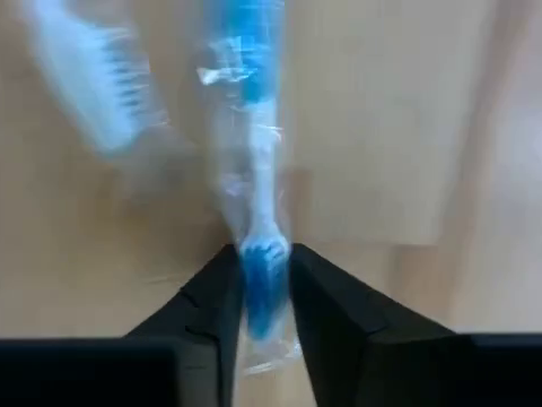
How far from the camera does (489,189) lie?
11.9cm

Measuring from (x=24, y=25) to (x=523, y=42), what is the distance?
0.440 feet

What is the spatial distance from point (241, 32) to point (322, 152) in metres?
0.04

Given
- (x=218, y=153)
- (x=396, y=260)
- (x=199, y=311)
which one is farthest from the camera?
(x=396, y=260)

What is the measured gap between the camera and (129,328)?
0.11 m

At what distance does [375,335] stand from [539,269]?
10.0 centimetres

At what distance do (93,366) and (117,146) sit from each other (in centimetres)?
7.0

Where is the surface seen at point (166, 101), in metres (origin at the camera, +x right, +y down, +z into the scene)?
(-0.027, -0.026, 0.092)

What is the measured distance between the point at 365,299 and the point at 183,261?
54mm

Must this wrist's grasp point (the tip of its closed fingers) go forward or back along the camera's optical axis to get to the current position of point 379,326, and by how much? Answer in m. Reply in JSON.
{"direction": "back", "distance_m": 0.046}

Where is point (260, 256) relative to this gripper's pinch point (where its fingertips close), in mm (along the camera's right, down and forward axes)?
(-3, -4, -15)

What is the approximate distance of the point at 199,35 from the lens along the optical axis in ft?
0.30

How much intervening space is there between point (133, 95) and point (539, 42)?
11.4 centimetres

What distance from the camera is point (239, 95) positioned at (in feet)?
0.30

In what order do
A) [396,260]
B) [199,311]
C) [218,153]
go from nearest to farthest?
[199,311], [218,153], [396,260]

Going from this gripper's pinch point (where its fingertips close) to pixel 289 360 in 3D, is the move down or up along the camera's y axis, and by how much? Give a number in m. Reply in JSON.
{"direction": "down", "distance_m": 0.033}

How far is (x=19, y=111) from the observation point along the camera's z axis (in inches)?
3.44

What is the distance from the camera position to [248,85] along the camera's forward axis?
90 millimetres

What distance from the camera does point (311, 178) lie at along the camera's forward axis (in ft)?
0.35

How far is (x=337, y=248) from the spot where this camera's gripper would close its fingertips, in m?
0.02

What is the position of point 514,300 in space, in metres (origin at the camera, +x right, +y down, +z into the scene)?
(0.082, 0.033, 0.132)

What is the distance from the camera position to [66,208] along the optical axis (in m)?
0.10

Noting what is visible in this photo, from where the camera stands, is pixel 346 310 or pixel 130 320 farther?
pixel 130 320

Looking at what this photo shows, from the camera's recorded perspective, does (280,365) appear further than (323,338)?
Yes

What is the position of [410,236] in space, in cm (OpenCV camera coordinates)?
(4.3, 1.0, 11.8)

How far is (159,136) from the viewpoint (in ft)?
0.31
